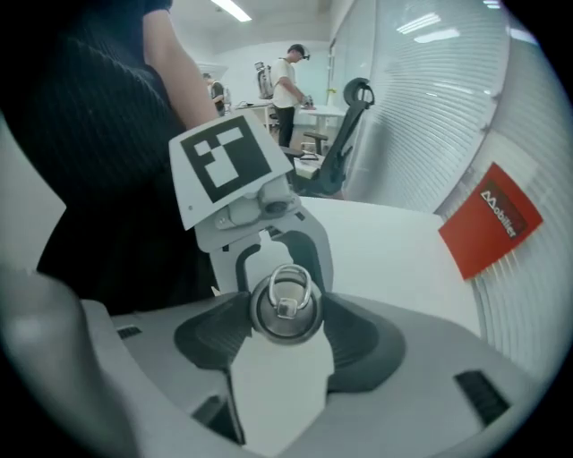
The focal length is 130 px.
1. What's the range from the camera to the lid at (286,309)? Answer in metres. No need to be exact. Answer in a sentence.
The lid at (286,309) lies at roughly 0.08 m from the camera.
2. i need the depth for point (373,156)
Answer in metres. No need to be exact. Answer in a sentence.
Seen from the camera, point (373,156) lies at a depth of 0.83 m.
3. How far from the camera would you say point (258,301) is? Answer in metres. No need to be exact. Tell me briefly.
The scene depth at point (258,301) is 0.09 m.
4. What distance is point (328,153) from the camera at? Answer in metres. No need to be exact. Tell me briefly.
Point (328,153) has a depth from the camera of 0.75 m.
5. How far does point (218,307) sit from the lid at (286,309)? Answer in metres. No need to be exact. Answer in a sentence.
The vector from the lid at (286,309) to point (218,307) has a length of 0.05 m.
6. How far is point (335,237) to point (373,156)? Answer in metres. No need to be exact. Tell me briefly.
The 3D distance between point (335,237) and point (373,156) comes to 0.93 m.
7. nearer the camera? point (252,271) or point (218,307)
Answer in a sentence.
Of the two, point (252,271) and point (218,307), the one nearest the camera is point (218,307).
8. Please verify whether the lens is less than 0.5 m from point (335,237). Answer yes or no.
yes
